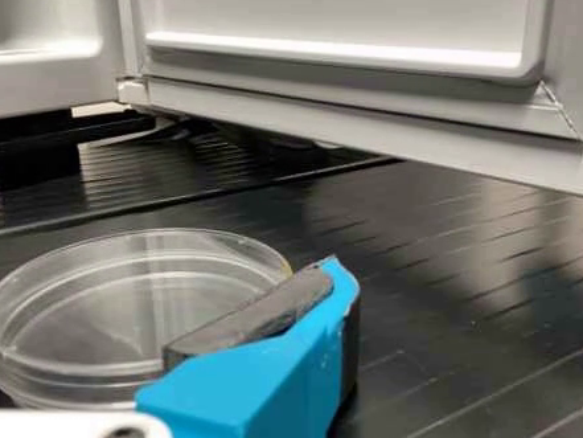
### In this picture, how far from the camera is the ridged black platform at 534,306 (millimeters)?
It's 212mm away.

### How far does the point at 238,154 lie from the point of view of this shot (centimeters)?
Approximately 42.2cm.

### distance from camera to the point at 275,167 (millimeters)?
Approximately 390mm.

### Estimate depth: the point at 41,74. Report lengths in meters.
It's 0.375m away.

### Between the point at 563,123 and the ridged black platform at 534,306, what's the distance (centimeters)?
Looks like 6.5cm.

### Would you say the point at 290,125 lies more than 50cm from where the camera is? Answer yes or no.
No

